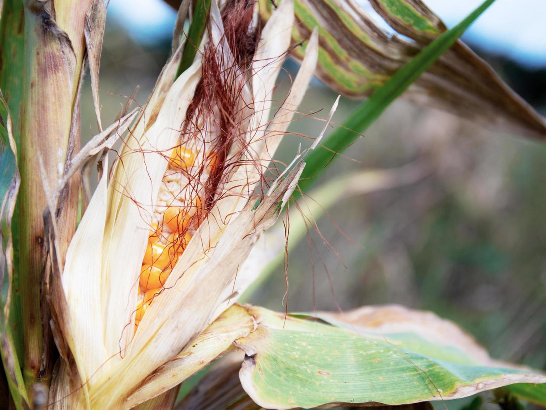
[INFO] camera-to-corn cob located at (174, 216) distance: 20.5 centimetres
